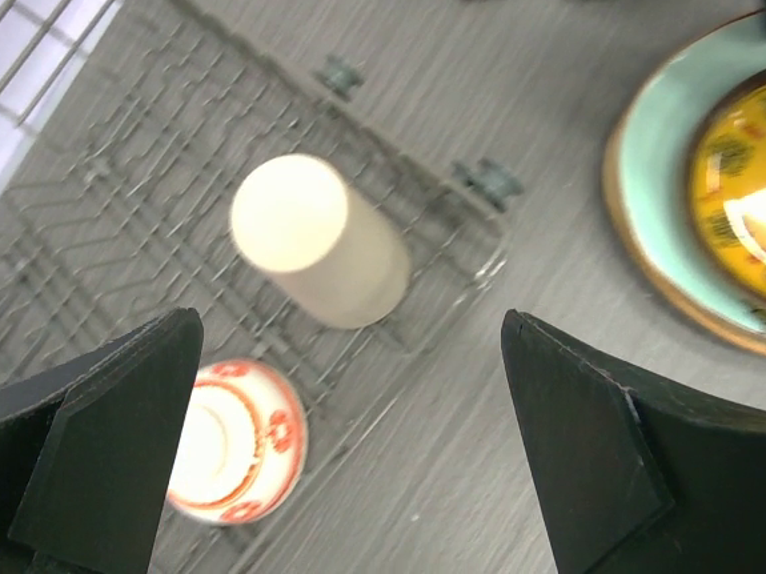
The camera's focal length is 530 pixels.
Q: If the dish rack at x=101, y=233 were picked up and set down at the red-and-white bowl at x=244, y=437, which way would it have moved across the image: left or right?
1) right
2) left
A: 1
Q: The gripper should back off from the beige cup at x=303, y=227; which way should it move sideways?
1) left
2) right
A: 2
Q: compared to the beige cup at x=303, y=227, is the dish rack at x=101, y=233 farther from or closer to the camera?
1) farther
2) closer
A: 1
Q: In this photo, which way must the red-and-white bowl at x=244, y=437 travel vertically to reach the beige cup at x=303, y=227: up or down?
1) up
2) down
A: 1
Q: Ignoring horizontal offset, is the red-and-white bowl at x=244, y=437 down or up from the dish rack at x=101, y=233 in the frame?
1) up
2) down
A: 2
